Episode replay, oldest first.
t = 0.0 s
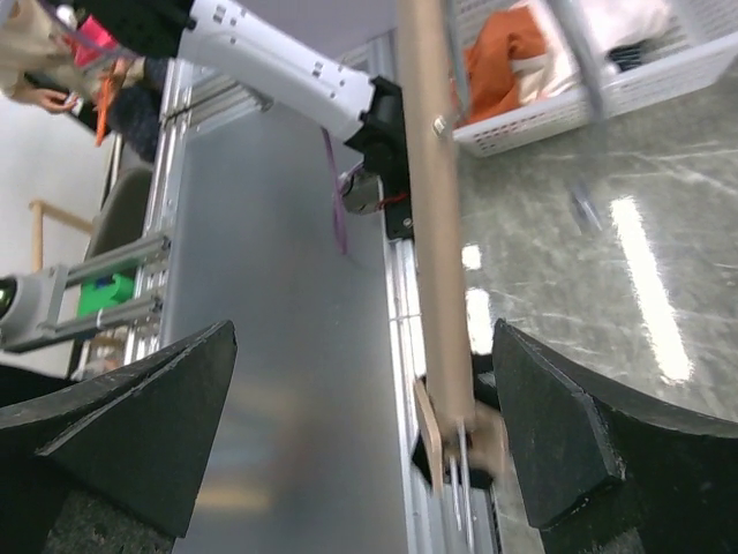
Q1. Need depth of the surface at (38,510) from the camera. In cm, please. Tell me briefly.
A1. Close to 6.6 cm.

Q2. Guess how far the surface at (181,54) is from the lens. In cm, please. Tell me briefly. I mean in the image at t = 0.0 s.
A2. Estimated at 43.9 cm.

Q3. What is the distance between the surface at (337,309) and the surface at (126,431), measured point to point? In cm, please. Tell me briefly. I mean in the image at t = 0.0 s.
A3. Around 52.8 cm.

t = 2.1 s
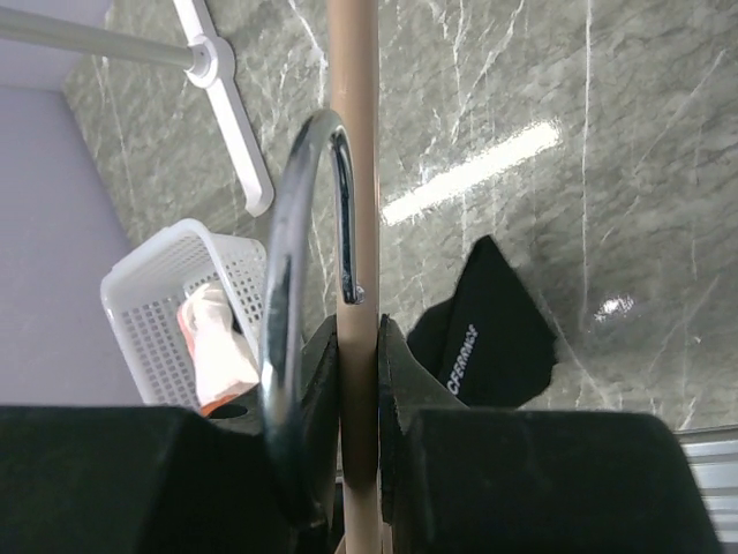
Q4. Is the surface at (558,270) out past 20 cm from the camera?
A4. yes

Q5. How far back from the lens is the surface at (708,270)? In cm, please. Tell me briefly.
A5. That's 33.6 cm.

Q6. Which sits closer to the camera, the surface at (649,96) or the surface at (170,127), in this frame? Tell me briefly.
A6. The surface at (649,96) is closer to the camera.

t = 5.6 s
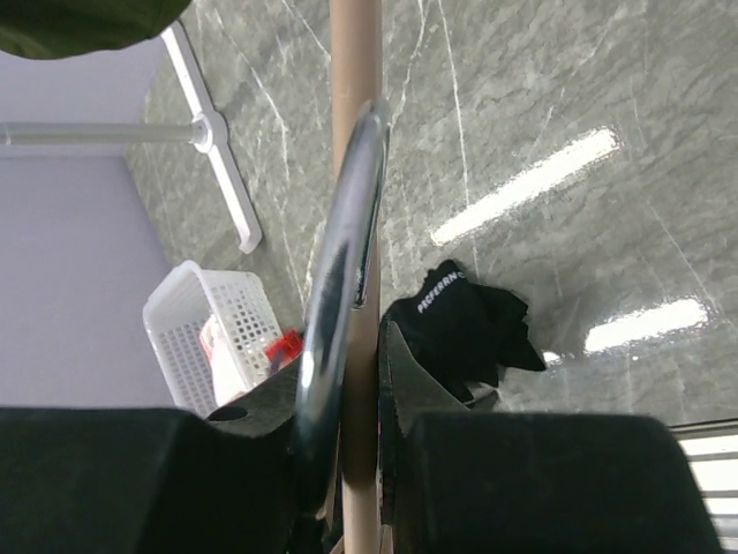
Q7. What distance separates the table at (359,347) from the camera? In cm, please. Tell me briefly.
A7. About 10.8 cm.

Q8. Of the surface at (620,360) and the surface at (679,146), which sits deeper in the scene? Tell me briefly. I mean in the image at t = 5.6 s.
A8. The more distant is the surface at (620,360).

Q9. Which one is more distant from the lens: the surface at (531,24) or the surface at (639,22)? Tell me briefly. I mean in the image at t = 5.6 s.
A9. The surface at (531,24).

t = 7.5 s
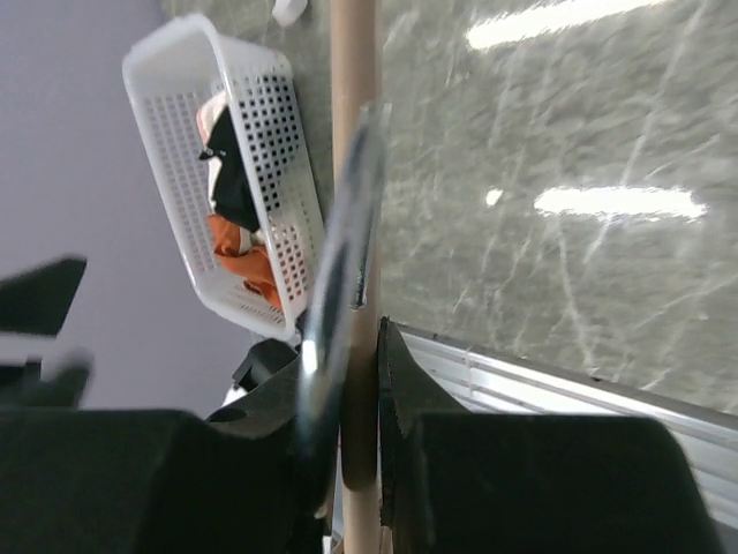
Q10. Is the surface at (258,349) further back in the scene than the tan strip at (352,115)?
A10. yes

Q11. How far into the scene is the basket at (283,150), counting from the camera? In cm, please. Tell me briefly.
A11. Estimated at 49.6 cm.

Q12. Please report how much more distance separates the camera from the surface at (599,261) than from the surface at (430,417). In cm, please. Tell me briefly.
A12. Around 30.8 cm deeper.

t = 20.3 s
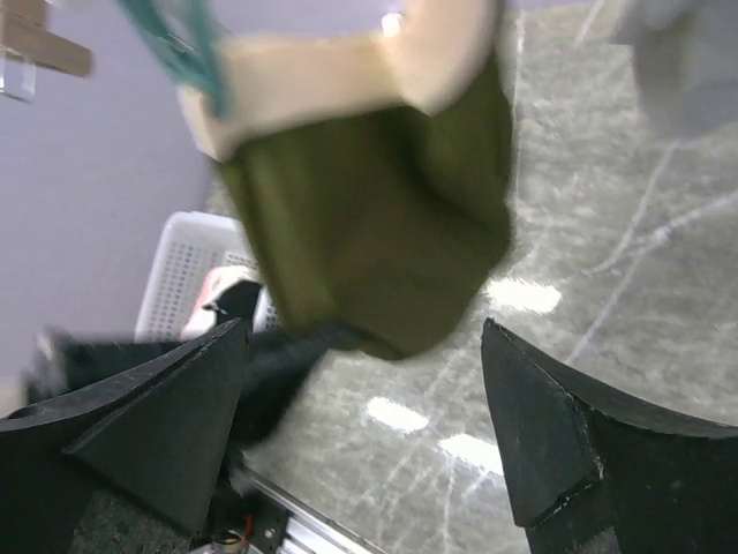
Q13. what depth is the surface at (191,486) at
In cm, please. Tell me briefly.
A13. The camera is 10.6 cm from the surface at (191,486).

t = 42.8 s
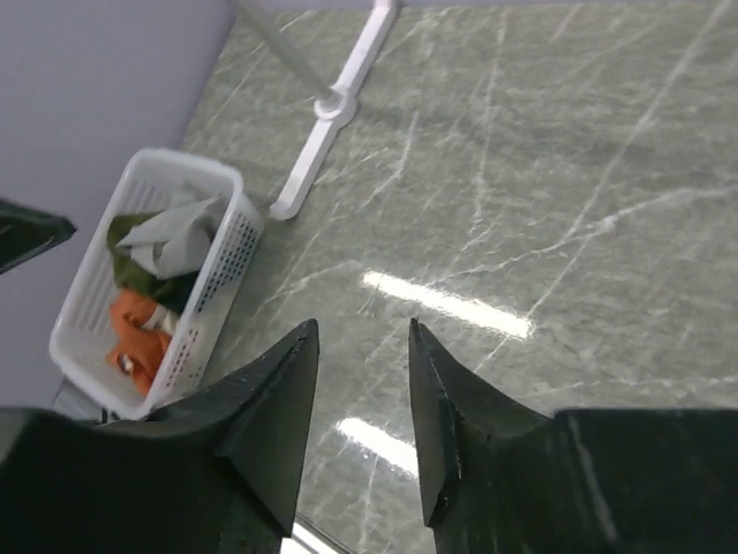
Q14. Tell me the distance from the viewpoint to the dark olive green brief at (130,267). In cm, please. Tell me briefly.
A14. Depth: 61.5 cm.

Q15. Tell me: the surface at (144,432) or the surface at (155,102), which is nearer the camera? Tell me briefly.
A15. the surface at (144,432)

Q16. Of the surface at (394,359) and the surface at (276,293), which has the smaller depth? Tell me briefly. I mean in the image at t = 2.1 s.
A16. The surface at (276,293) is closer.

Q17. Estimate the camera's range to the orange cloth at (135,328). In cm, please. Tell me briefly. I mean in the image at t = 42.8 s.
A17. That's 59.6 cm.

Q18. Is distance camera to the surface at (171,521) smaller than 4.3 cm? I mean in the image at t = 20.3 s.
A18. no

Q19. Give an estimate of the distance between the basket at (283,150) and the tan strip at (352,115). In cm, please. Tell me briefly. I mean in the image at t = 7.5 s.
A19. It comes to 42.3 cm.

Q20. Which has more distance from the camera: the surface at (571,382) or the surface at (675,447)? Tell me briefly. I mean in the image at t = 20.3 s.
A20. Looks like the surface at (571,382).

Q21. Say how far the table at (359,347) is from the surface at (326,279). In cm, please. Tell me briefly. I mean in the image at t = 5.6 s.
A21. The distance is about 3.1 cm.

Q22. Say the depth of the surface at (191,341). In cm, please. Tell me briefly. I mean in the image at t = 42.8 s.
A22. Looks like 60.0 cm.

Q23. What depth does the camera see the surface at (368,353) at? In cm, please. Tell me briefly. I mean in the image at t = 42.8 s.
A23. I'd say 55.8 cm.

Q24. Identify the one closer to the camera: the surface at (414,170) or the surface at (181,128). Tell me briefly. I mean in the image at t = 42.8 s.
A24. That would be the surface at (414,170).

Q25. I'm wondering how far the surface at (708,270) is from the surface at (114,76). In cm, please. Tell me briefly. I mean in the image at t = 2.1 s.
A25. I'd say 76.1 cm.

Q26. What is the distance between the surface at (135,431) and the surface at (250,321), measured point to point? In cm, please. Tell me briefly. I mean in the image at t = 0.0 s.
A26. Just about 60.3 cm.

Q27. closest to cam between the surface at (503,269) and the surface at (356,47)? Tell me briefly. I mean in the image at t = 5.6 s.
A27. That's the surface at (356,47).

